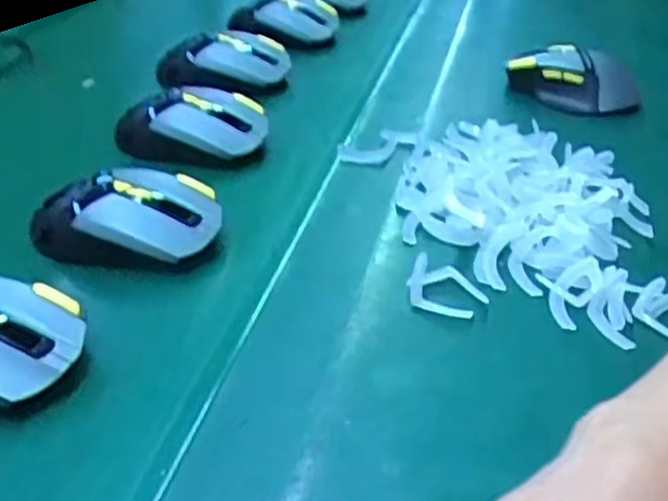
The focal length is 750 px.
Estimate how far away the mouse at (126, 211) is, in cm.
46.4
